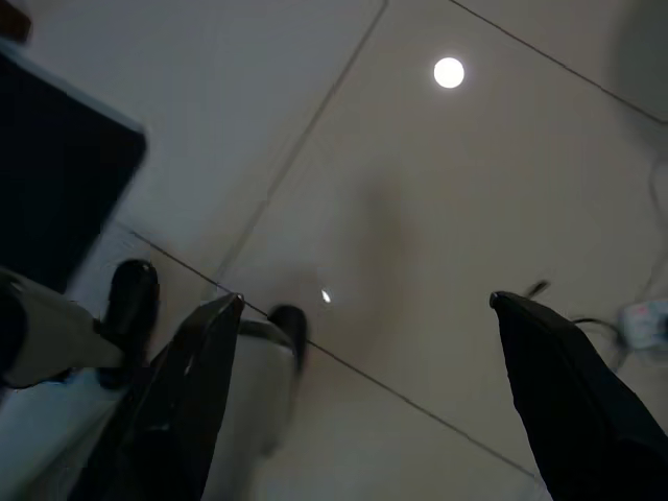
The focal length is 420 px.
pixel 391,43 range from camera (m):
0.631
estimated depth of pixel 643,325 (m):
0.598
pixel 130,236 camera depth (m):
0.650
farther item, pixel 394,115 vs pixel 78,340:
pixel 394,115
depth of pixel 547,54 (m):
0.636
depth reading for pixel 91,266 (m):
0.654
